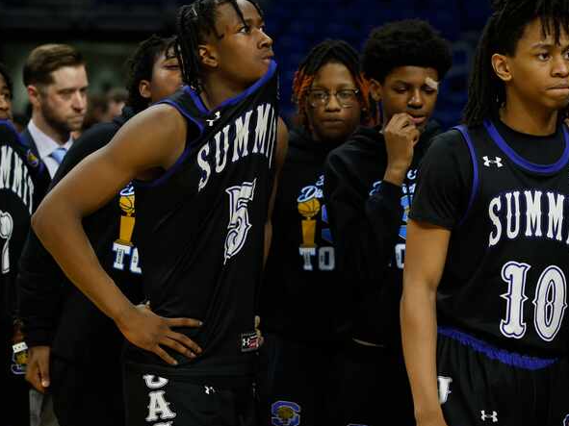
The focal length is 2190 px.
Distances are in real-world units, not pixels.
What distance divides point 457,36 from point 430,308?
794 inches

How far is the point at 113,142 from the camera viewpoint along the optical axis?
260 inches

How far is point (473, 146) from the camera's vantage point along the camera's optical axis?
251 inches

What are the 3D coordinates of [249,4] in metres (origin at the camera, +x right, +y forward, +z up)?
(-0.11, 7.19, 0.69)

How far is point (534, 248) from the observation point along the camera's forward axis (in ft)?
20.5

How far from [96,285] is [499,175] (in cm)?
130

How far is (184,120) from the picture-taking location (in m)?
6.72

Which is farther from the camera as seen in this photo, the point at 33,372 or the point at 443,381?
the point at 33,372

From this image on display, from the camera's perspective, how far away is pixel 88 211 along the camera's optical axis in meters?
6.69

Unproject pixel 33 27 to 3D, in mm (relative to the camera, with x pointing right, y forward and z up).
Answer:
(-3246, 28272, 2400)

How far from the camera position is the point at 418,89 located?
8212mm

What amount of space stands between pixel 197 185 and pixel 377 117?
2.65 metres

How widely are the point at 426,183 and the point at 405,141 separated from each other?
1.42 m

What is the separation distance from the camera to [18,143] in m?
9.58

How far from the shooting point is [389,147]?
25.5ft

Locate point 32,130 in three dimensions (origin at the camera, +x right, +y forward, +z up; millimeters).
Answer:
(-1251, 10863, 411)

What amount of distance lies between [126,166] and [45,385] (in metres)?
2.22

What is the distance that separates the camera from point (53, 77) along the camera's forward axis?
35.3ft

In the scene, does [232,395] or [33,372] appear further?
[33,372]

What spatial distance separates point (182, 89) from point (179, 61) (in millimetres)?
431

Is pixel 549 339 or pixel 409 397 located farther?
pixel 409 397
